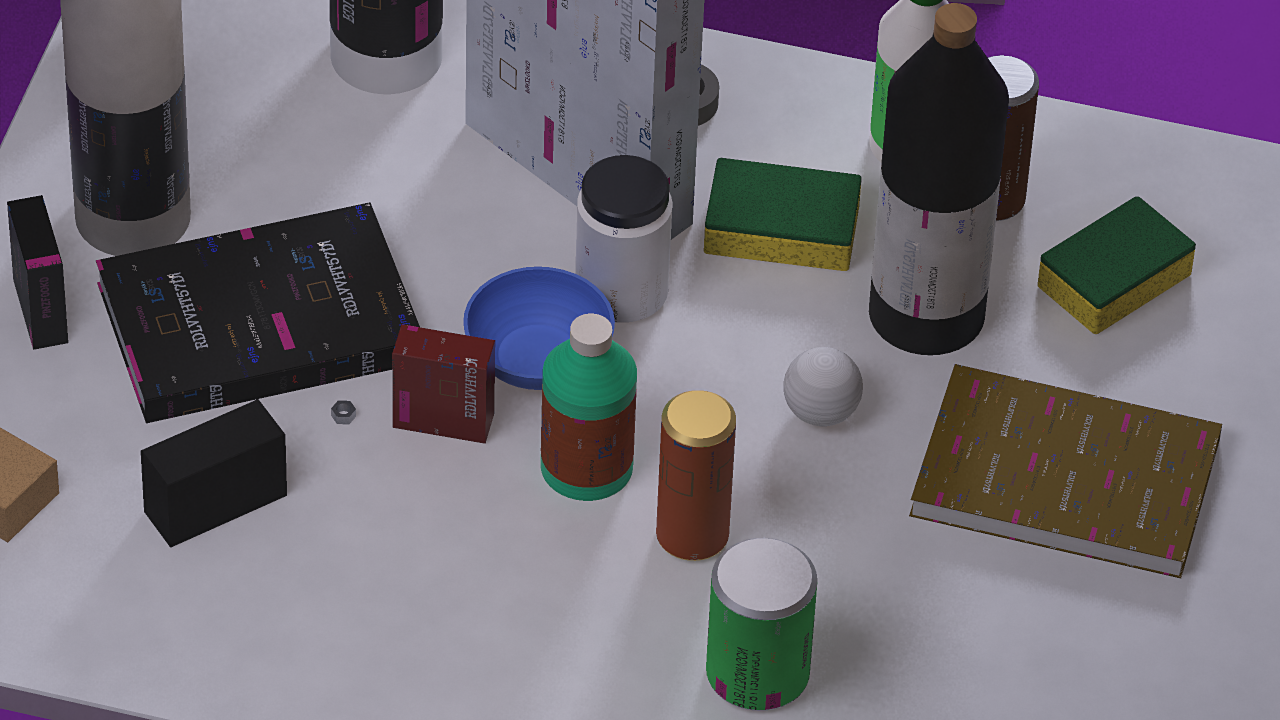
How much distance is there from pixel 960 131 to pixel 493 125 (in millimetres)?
450

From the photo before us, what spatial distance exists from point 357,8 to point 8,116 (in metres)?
1.412

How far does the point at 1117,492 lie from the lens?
408.2 centimetres

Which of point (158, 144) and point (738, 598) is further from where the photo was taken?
point (158, 144)

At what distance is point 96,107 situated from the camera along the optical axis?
4122mm

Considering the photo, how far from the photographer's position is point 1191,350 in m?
4.204

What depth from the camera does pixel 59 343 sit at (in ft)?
13.690

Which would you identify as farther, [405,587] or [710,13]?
[710,13]

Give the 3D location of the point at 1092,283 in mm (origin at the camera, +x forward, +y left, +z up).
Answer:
(4199, -339, 57)

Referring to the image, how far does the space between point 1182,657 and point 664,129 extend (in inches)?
21.86

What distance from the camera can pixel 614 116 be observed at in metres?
4.175

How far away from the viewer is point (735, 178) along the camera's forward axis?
13.983 feet

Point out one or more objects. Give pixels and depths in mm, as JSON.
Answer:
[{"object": "jar", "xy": [625, 234], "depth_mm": 4129}]

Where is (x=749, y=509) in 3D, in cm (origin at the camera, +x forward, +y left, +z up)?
(408.7, -8.0, -10.9)

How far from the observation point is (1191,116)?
224.14 inches

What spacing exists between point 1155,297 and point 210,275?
0.713 m

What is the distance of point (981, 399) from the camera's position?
4.139 m

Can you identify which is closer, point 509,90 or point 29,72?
point 509,90
